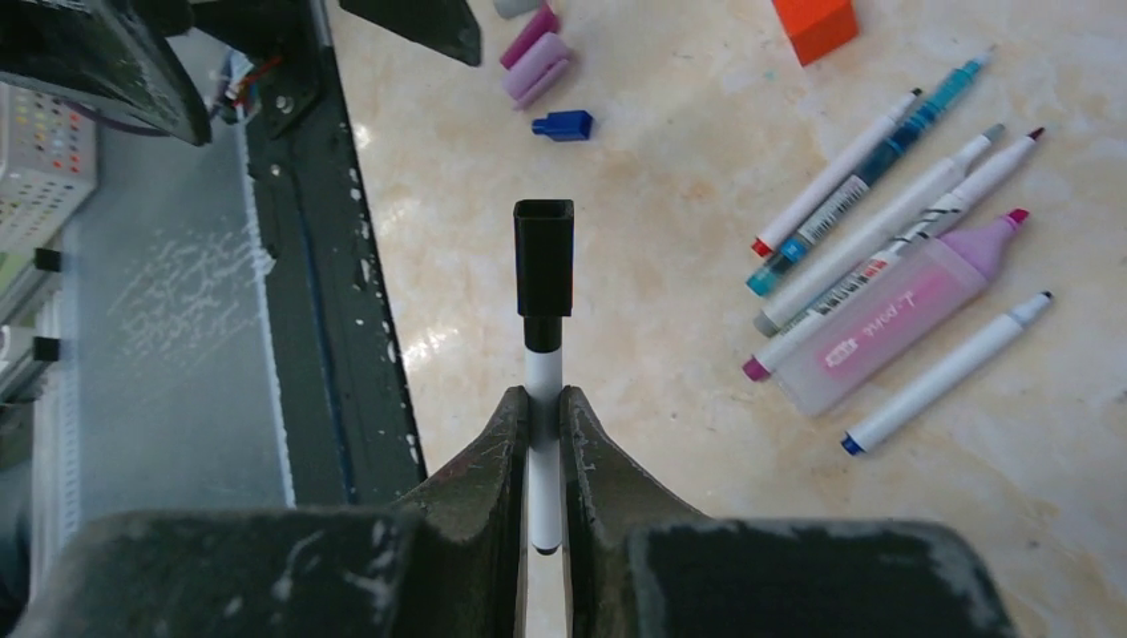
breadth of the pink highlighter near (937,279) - 2.5 cm.
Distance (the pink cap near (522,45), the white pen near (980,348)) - 27.5 cm.
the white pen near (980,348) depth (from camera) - 19.8 cm.
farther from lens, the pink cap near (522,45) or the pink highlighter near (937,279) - The pink cap.
